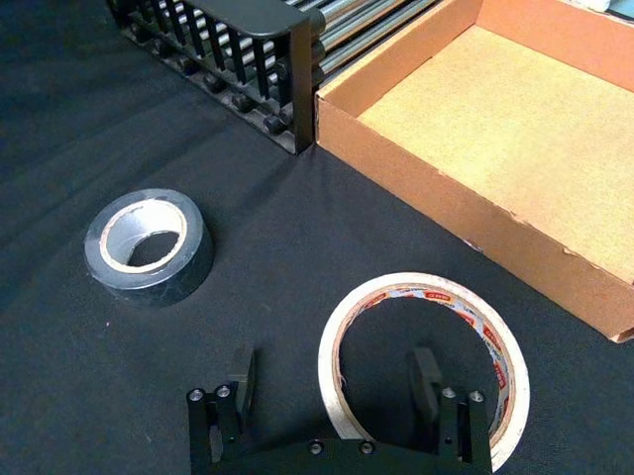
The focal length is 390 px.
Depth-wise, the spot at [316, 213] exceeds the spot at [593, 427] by 0.06 m.
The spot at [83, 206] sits 0.23 m from the camera.
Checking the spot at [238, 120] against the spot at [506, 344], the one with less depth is the spot at [506, 344].
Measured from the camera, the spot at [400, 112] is 0.27 m away.
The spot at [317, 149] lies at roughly 0.25 m from the camera.
